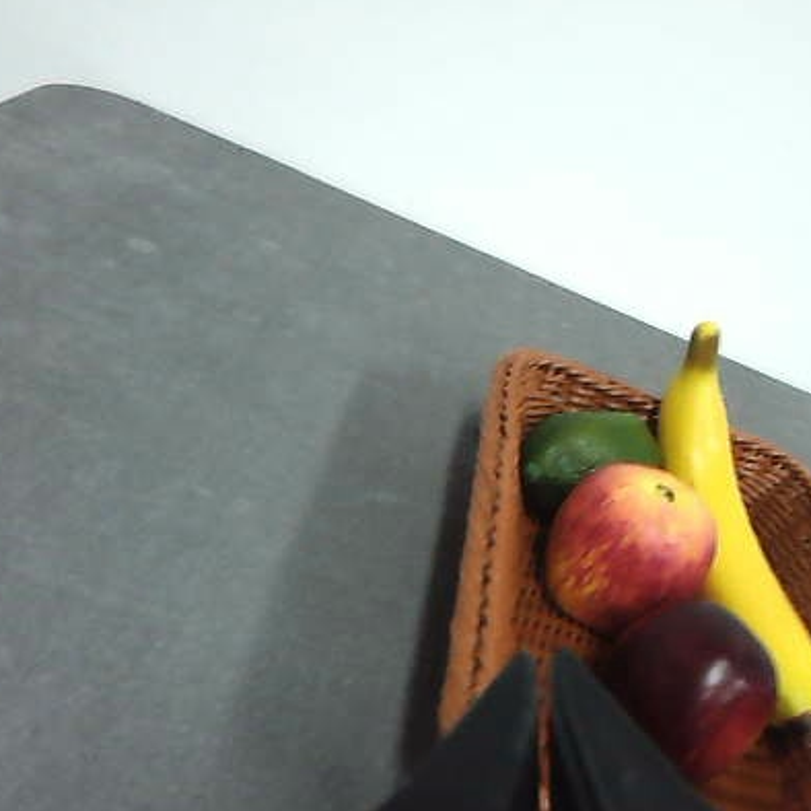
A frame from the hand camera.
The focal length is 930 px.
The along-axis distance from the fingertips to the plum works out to 172 millimeters.
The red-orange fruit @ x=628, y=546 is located 253 millimeters from the end effector's fingertips.
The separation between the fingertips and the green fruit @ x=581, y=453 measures 311 millimeters.
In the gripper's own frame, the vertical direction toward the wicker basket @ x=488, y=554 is down.
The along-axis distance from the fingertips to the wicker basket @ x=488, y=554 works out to 197 millimeters.
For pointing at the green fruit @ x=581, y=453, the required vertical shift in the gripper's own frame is down.
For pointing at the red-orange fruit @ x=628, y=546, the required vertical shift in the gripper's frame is down.
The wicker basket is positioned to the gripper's left.
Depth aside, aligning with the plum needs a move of 53 millimeters to the right and 118 millimeters down.
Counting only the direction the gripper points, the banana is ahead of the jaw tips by 304 millimeters.
